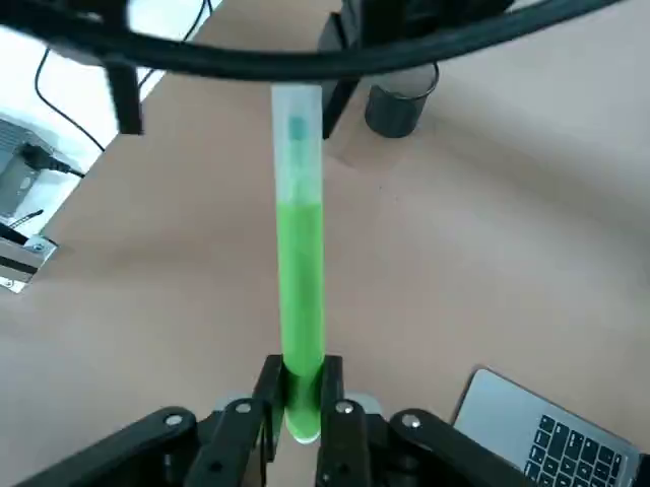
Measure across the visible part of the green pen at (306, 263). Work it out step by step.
Actual size ≈ 1.5 cm
Edges: (278, 264), (323, 263)
Size in pixels = √((323 - 278)² + (264 - 263)²) = 45 px
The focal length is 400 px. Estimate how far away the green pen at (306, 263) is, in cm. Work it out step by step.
Depth = focal length × actual size / size in pixels = 400 × 1.5 / 45 = 13.3 cm
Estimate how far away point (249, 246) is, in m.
0.54
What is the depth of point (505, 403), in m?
0.48
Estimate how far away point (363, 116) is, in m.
0.60
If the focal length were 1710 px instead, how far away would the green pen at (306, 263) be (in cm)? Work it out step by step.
Depth = focal length × actual size / size in pixels = 1710 × 1.5 / 45 = 57.0 cm
